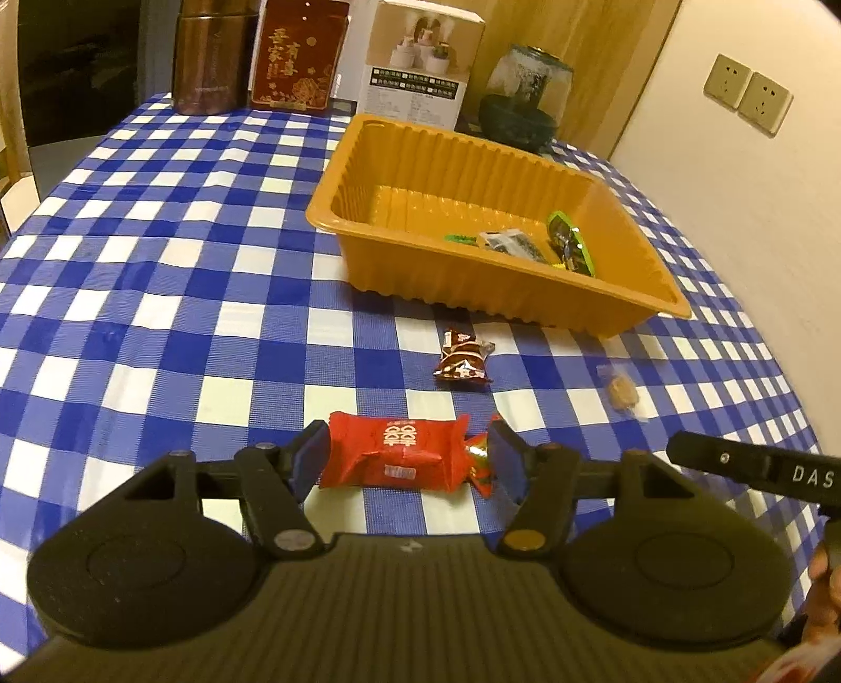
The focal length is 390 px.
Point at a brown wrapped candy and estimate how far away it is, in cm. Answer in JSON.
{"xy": [463, 360], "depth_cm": 22.6}
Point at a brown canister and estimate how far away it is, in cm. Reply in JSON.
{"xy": [211, 58], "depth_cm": 35.1}
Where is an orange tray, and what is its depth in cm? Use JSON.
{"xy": [621, 310], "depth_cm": 25.3}
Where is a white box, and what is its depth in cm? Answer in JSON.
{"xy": [421, 63], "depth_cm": 39.9}
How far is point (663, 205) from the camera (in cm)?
57.8
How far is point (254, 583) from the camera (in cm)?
4.8
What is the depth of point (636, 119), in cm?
60.6
